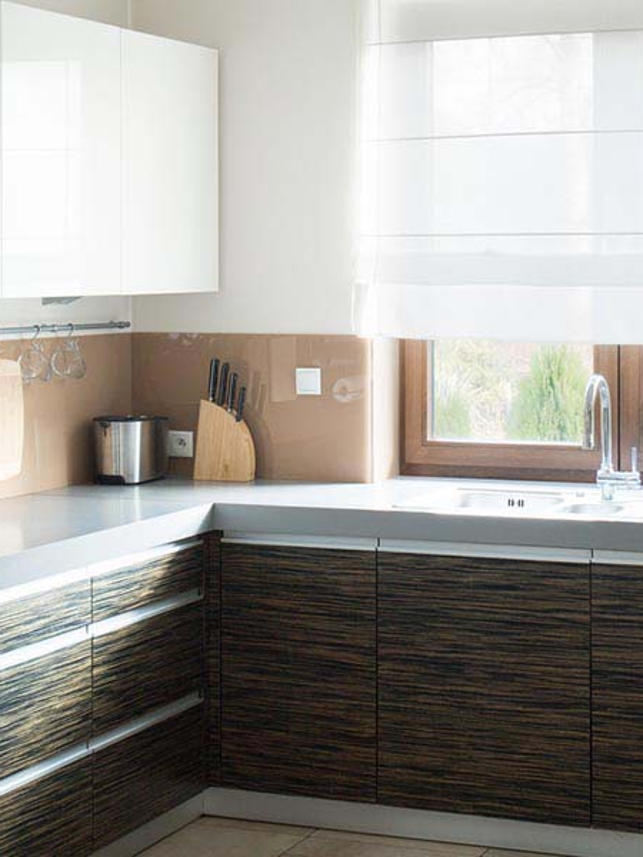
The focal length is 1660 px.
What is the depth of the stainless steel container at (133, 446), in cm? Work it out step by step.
Opposite edges: (91, 450), (165, 450)
Actual size ~ 22.1 cm
Size in pixels = 165 - 91 = 74 px
Depth = focal length * actual size / size in pixels = 1660 * 22.1 / 74 = 495.8 cm
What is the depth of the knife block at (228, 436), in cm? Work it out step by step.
Opposite edges: (209, 400), (209, 482)
Actual size ~ 25.2 cm
Size in pixels = 482 - 400 = 82 px
Depth = focal length * actual size / size in pixels = 1660 * 25.2 / 82 = 510.1 cm
